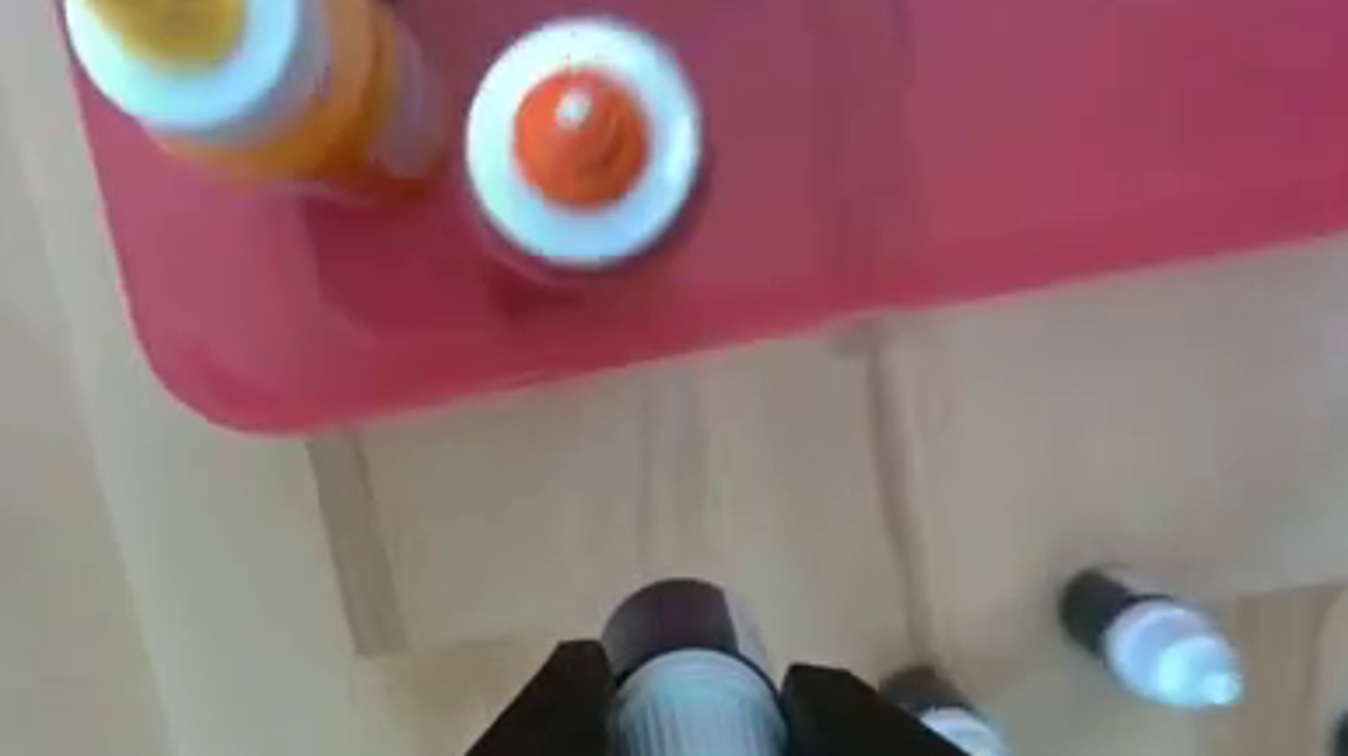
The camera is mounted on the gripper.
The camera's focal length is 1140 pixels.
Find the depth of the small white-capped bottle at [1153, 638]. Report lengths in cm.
Maybe 20.5 cm.
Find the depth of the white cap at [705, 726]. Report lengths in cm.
Maybe 9.0 cm.
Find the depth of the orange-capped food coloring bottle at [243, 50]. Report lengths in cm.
Maybe 12.6 cm.
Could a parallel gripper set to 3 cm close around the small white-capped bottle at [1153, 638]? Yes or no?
yes
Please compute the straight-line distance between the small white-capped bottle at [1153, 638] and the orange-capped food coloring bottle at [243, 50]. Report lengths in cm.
The distance is about 17.7 cm.
